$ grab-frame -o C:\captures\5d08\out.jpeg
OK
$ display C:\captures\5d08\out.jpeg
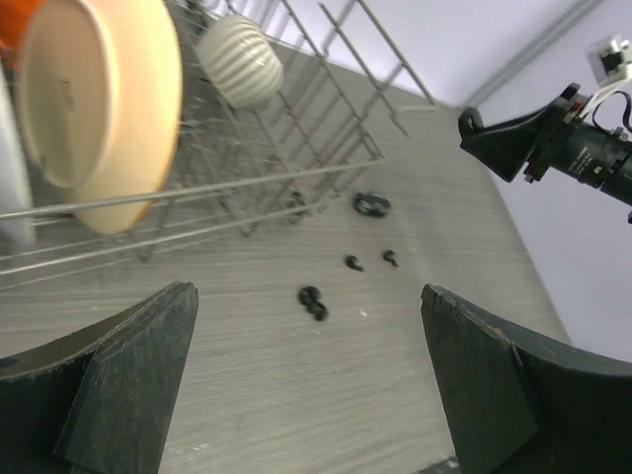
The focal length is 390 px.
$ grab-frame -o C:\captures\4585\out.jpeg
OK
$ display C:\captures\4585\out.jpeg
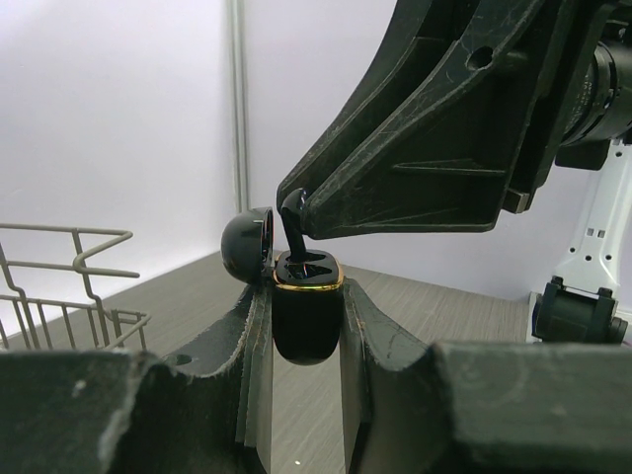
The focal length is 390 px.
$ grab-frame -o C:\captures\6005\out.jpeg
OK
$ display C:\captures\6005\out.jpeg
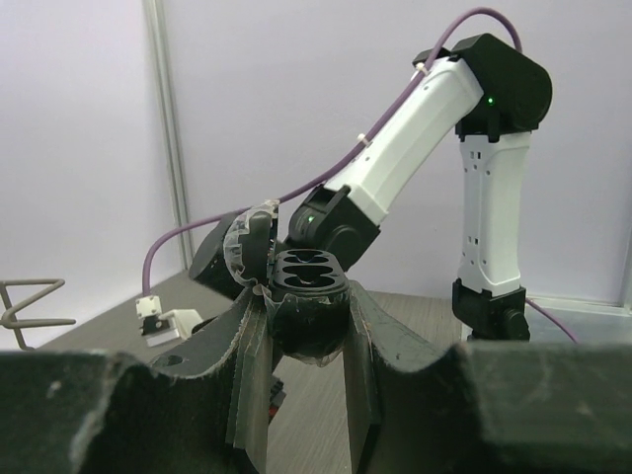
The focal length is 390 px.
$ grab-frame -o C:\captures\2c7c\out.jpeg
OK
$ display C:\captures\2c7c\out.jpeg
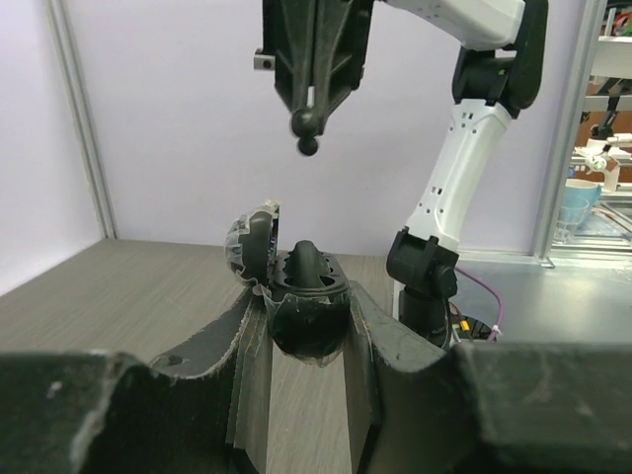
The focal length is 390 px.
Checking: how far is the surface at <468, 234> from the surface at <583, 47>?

Close to 15.1 inches.

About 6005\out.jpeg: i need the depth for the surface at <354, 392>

3.5 inches, roughly.

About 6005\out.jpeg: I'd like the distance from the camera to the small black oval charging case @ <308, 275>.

It's 5.0 inches away.

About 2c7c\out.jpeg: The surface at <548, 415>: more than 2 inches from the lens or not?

no

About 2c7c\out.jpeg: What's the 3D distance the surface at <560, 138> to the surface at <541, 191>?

Estimated: 4.1 inches.

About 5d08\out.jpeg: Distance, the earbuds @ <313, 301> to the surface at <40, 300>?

Approximately 10.7 inches.

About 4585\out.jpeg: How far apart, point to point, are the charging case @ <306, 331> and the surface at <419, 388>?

Around 3.2 inches, point to point.

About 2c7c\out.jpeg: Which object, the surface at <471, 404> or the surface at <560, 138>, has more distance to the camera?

The surface at <560, 138>, I'd say.

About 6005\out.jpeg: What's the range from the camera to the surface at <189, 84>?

Maybe 36.7 inches.

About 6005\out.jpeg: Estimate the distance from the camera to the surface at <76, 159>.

The camera is 30.0 inches from the surface at <76, 159>.

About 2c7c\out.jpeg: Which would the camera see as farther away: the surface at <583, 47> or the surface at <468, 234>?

The surface at <468, 234>, by depth.

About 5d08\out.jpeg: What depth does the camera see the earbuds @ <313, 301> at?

18.5 inches.

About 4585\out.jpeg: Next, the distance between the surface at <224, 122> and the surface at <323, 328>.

That's roughly 36.7 inches.

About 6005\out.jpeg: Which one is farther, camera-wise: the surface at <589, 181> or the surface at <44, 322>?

I think the surface at <589, 181>.

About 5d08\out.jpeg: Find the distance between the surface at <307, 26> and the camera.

I'd estimate 28.2 inches.

